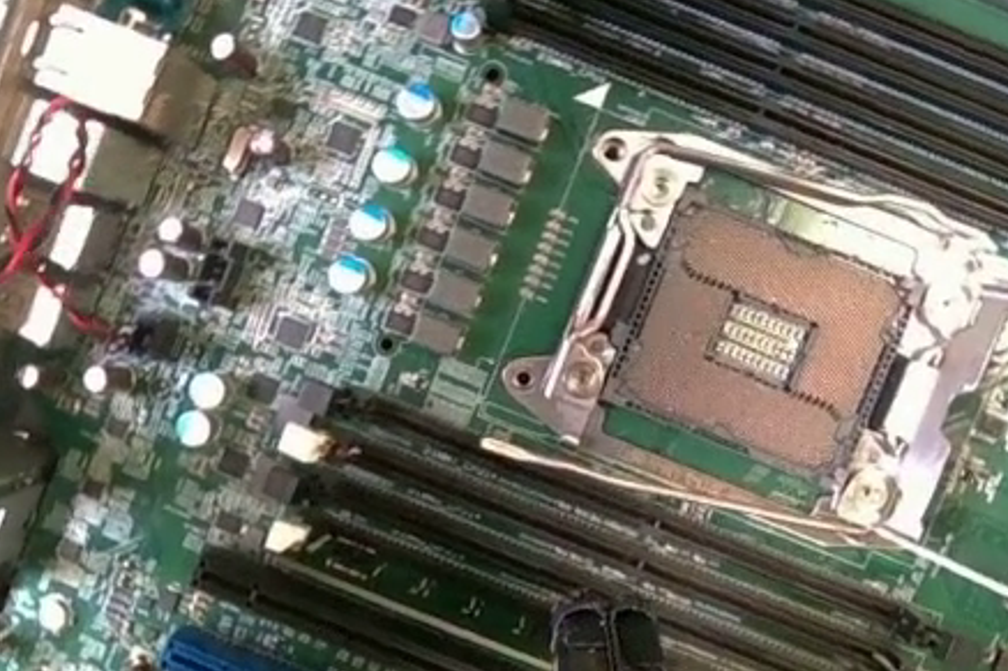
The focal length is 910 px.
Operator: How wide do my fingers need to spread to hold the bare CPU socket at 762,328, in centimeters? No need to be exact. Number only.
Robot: 6
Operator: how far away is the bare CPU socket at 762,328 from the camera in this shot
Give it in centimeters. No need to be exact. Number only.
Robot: 21
